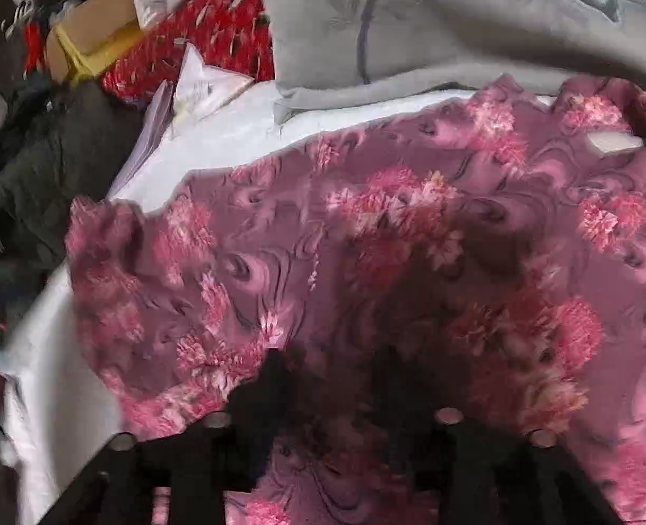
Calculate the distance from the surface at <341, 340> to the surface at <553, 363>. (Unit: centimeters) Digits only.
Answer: 7.8
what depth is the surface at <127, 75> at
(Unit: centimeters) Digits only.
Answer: 59.2
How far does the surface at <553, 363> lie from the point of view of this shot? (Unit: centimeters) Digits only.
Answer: 8.4
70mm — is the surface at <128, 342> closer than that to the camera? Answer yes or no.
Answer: no
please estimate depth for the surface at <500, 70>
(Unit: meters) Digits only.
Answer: 0.179
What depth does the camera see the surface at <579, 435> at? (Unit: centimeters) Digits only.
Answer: 6.8
